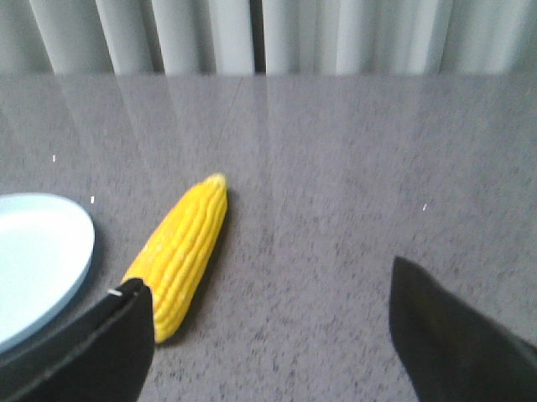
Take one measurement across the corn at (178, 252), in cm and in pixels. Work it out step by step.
True span ≈ 4.9 cm
Edges: (149, 238), (206, 266)
Span in the image = sqrt((206 - 149)^2 + (266 - 238)^2) = 64 px
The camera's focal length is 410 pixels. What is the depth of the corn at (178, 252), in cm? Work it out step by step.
Distance = focal length * true span / span in the image = 410 * 4.9 / 64 = 31.4 cm
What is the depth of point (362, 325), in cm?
30.2
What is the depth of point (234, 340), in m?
0.30
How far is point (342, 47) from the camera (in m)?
0.65
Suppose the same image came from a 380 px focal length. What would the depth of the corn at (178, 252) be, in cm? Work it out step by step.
Distance = focal length * true span / span in the image = 380 * 4.9 / 64 = 29.1 cm
